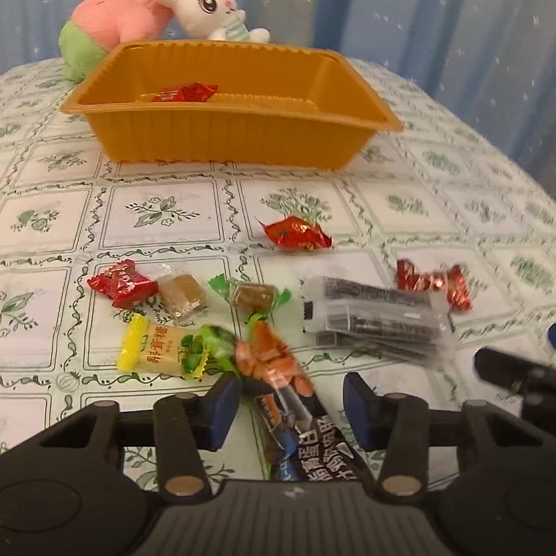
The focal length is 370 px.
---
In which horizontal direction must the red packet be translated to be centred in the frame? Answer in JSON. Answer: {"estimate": "right"}
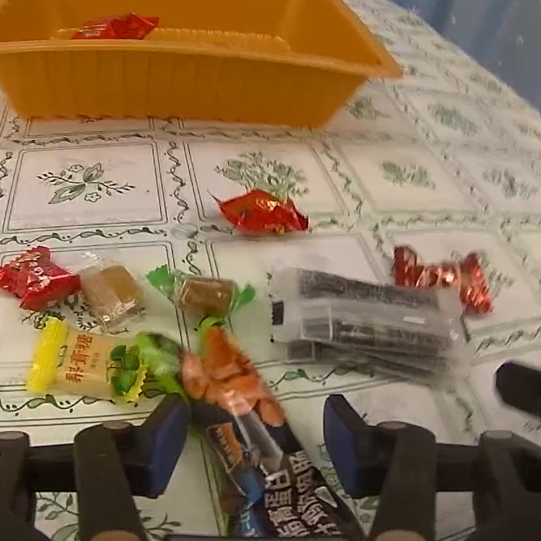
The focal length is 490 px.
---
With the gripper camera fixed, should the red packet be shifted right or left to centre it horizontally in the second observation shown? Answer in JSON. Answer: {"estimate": "right"}
